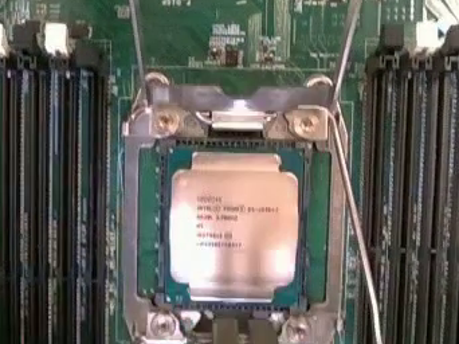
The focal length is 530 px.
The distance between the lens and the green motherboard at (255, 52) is 18.5 centimeters.
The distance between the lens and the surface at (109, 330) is 18.6 centimeters.
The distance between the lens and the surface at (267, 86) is 18.5 centimeters.
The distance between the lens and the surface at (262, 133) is 17.8 centimeters.
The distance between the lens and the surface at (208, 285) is 17.9 centimeters.
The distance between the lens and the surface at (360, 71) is 18.6 centimeters.
